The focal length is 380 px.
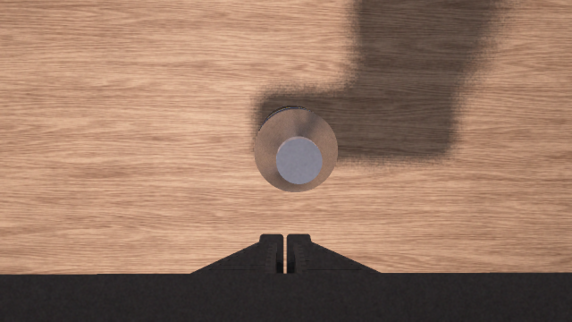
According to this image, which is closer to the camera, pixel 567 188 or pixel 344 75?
pixel 344 75

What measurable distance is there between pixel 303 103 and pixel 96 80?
0.202 meters

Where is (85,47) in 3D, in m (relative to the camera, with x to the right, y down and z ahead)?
(-0.191, -0.107, 0.361)

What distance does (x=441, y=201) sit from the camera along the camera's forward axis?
39.7 cm

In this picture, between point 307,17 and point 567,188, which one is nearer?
point 307,17

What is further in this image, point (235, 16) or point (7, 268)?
point (7, 268)

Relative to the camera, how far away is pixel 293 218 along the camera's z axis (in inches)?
15.60

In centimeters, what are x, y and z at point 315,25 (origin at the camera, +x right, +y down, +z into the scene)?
(2.9, -12.9, 36.2)

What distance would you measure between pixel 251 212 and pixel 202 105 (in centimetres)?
12.0

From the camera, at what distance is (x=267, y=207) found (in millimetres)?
393

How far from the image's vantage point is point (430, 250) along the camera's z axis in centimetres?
40.6

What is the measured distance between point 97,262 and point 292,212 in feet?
0.695

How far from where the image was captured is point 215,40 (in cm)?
36.2

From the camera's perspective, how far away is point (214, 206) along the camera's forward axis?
392 mm

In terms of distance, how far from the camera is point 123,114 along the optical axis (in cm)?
37.3

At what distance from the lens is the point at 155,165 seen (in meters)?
0.383

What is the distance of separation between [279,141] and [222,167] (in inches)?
5.36
